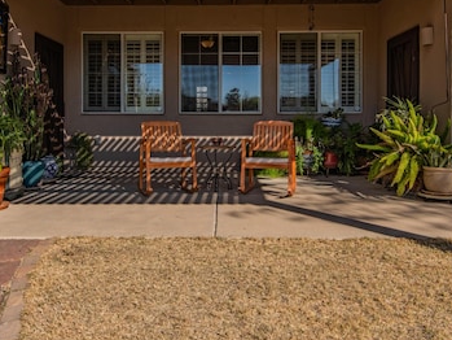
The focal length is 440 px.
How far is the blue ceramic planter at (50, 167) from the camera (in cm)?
616.4
